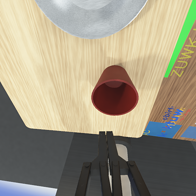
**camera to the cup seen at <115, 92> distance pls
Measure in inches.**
around 10.6 inches

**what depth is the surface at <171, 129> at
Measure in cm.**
around 35.3 centimetres

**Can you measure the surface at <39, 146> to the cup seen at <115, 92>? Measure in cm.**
around 241.1 centimetres

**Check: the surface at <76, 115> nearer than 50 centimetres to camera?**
yes

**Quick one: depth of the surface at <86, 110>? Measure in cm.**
around 34.1 centimetres

